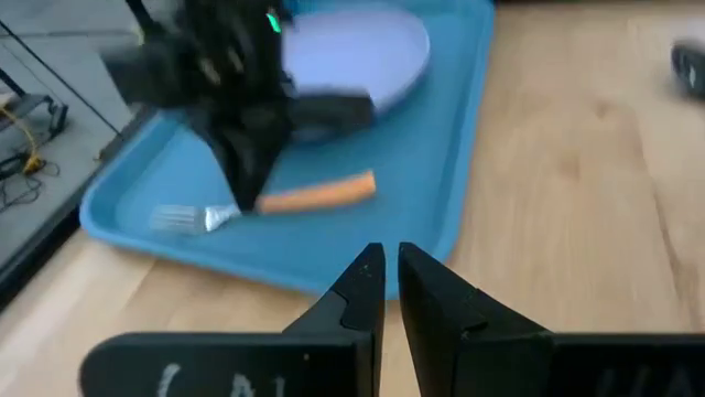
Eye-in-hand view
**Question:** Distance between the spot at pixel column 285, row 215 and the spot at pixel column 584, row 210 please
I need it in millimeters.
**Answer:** Approximately 238mm.

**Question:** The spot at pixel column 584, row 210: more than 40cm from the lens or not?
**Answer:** No

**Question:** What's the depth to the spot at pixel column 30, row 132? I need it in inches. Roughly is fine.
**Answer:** About 85in from the camera.

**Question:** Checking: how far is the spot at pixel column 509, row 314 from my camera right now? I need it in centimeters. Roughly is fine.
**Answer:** The depth is 6cm.

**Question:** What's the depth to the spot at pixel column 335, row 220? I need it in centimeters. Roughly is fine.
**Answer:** The depth is 30cm.

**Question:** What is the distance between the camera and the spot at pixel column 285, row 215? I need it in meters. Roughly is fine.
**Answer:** I'd estimate 0.32m.

